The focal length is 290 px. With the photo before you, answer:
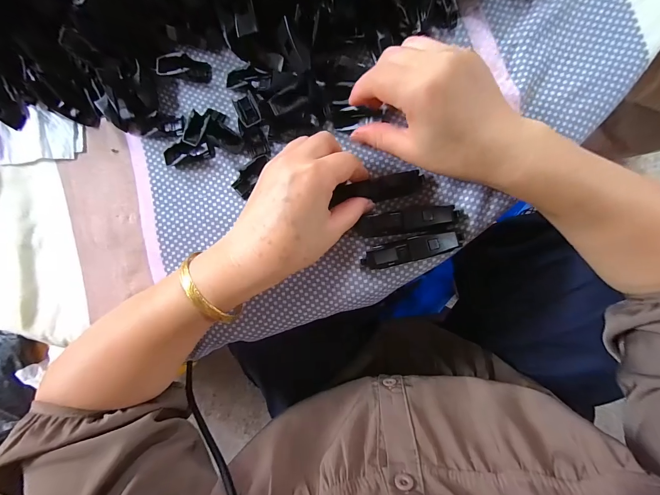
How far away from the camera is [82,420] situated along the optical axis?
210 mm

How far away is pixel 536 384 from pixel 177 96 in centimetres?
48.2

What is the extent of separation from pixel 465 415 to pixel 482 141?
21.2cm

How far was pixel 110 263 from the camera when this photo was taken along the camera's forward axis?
262mm

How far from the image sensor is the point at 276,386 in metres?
0.37

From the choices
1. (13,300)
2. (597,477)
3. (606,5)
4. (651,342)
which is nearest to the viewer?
(597,477)

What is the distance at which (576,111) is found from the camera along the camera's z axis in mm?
230

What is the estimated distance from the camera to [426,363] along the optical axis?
14.02 inches

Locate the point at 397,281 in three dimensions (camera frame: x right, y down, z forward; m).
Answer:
(0.057, 0.029, 0.245)

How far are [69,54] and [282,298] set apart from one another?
280mm

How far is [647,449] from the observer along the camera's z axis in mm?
191

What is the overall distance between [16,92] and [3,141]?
0.05 m

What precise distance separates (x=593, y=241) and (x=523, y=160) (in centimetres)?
10.0

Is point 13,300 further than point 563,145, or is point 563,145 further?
point 13,300

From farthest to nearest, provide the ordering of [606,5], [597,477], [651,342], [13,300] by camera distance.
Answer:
[13,300] > [606,5] > [651,342] > [597,477]

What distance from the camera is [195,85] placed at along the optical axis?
26.6 centimetres

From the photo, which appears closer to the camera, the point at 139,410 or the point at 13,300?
the point at 139,410

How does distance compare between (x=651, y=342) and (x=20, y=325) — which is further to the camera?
(x=20, y=325)

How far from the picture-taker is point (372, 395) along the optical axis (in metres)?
0.26

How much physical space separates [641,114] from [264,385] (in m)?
1.10

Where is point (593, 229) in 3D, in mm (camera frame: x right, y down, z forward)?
(194, -14, 213)

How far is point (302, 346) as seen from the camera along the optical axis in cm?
39.6

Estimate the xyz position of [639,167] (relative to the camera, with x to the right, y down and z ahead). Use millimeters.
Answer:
(1039, -268, 974)
